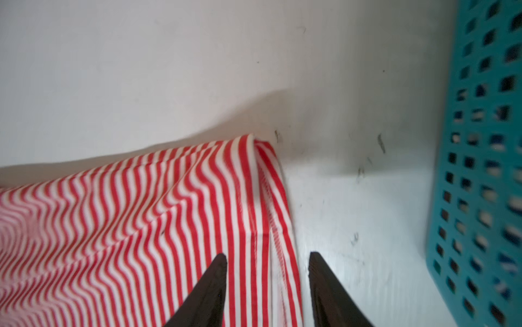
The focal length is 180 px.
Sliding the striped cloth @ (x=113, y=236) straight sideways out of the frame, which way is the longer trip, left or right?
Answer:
Right
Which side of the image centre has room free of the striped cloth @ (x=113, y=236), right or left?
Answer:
Right
